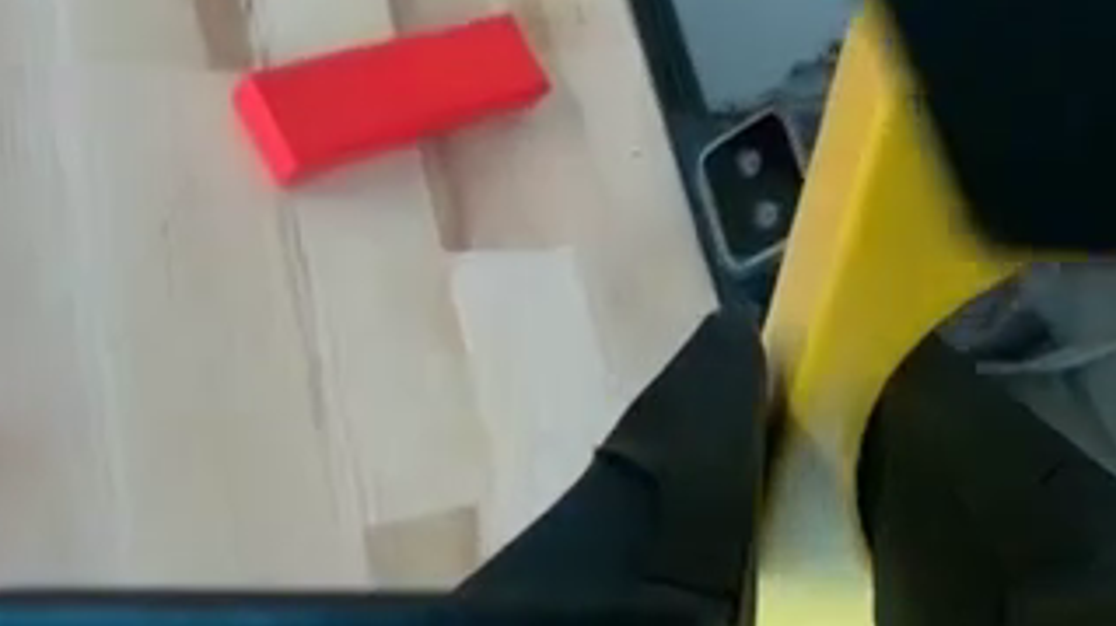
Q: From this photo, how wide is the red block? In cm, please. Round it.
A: Around 3 centimeters across.
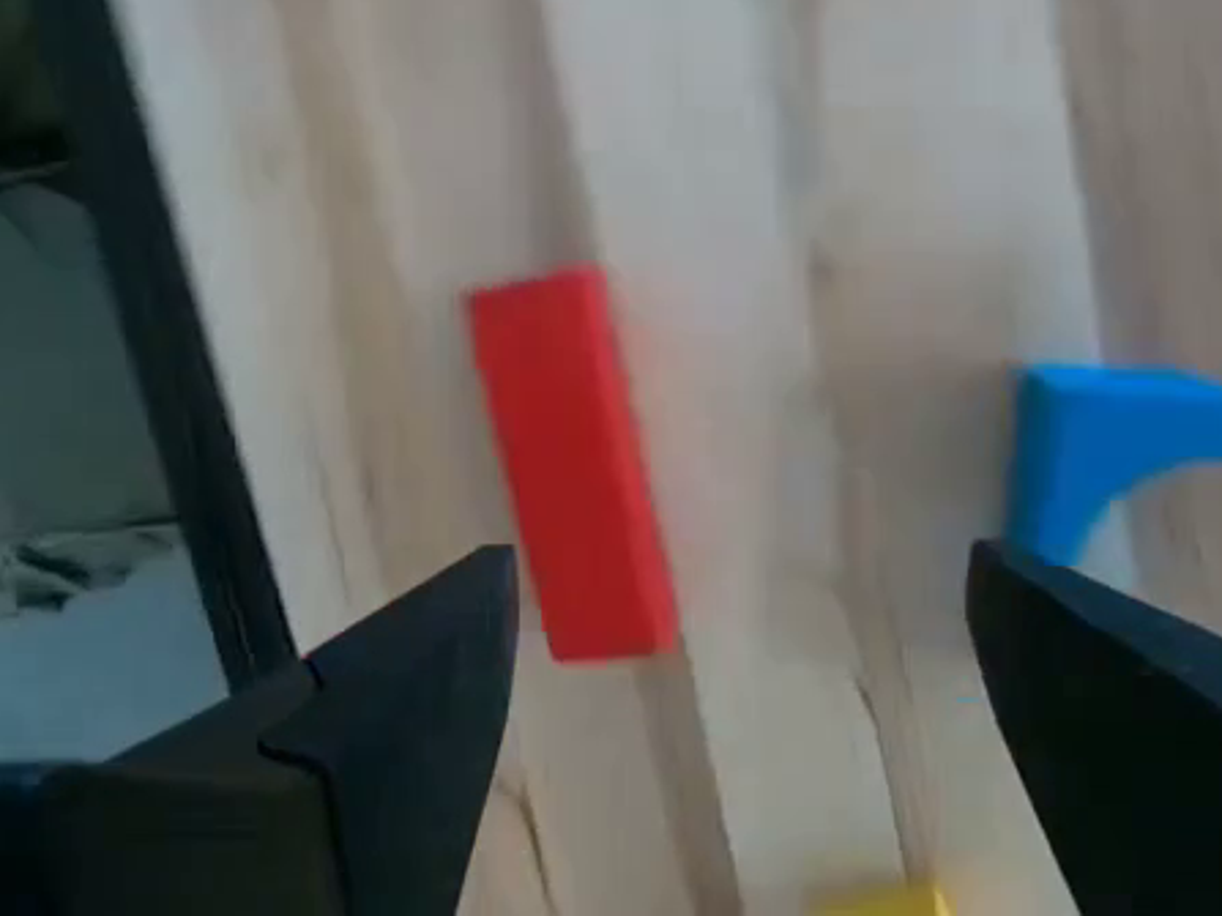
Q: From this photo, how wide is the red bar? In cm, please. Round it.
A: Around 3 centimeters across.
